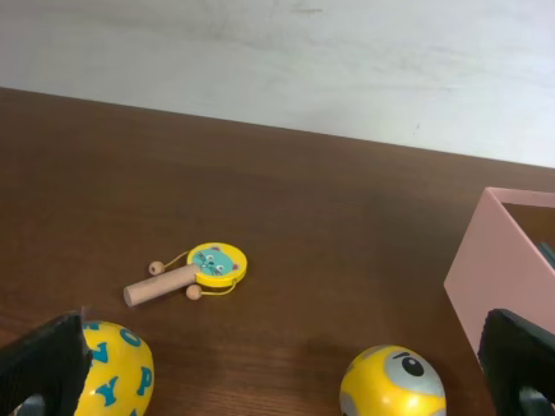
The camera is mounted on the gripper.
Is this statement true or false: the wooden handle is not to the left of the yellow one-eyed egg at x=391, y=384?
False.
If a sheet were pulled sideways across the picture so it covered the yellow one-eyed egg at x=391, y=384 before the wooden handle, which side would it come from, left or right?
Right.
If the photo were flipped upside down, which of the yellow one-eyed egg at x=391, y=384 or the wooden handle would end up nearer the bottom edge?
The wooden handle.
